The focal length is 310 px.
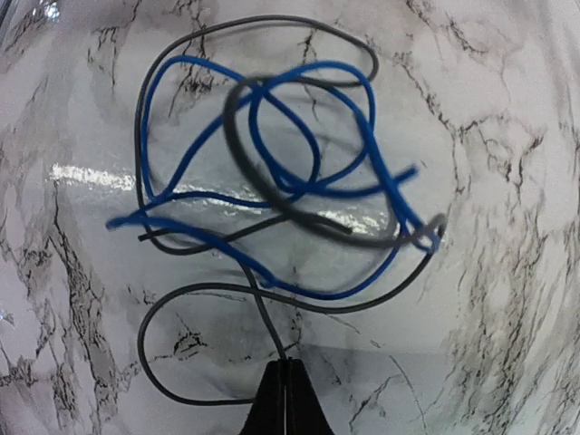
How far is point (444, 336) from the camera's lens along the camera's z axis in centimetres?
9.8

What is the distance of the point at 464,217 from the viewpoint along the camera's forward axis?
0.314ft

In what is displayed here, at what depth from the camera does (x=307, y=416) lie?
0.063 m

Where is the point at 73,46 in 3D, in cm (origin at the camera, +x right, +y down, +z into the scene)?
(-8.5, -6.9, 9.5)

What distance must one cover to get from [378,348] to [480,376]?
5.2 centimetres

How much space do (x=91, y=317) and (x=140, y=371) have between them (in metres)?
0.028

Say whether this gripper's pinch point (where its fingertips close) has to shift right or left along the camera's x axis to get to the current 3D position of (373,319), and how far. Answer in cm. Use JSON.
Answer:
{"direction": "right", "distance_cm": 2.9}

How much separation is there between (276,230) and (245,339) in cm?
3.9

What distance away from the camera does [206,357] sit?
0.100 meters

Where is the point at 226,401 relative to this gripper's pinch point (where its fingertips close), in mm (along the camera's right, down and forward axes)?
(-22, 17, 7)

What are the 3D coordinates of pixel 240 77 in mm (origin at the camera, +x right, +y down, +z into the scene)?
(-14, -45, 95)

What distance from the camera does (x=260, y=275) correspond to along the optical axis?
0.098 m

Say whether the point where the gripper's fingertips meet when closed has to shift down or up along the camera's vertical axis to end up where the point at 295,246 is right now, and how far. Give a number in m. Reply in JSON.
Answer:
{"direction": "up", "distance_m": 0.042}

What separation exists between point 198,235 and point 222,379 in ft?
0.173

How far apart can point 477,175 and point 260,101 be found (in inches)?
3.09

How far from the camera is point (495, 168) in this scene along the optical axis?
3.72 inches

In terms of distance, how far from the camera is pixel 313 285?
0.098 metres

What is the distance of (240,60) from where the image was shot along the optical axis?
94mm

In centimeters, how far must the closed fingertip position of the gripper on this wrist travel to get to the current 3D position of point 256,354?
1.3

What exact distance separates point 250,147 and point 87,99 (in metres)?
0.067

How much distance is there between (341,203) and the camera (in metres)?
0.096

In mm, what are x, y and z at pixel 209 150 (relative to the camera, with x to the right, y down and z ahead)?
(-23, -20, 96)
